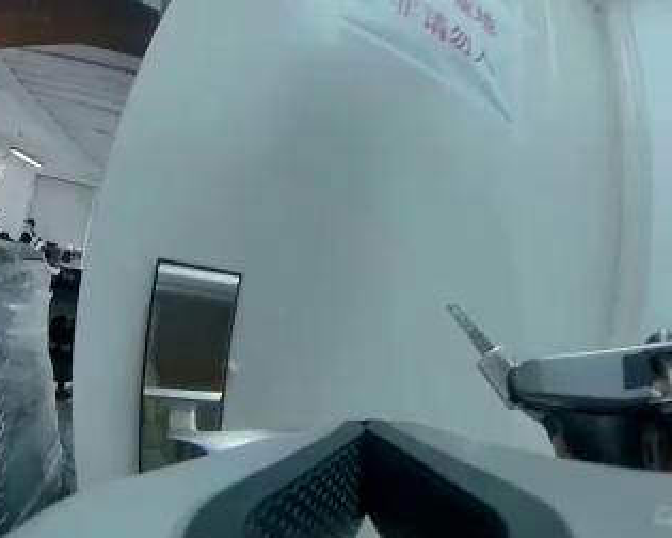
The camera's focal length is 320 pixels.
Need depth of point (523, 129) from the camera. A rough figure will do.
That's 426 millimeters.
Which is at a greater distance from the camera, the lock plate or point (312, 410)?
Point (312, 410).
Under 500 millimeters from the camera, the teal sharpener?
I don't see a teal sharpener.
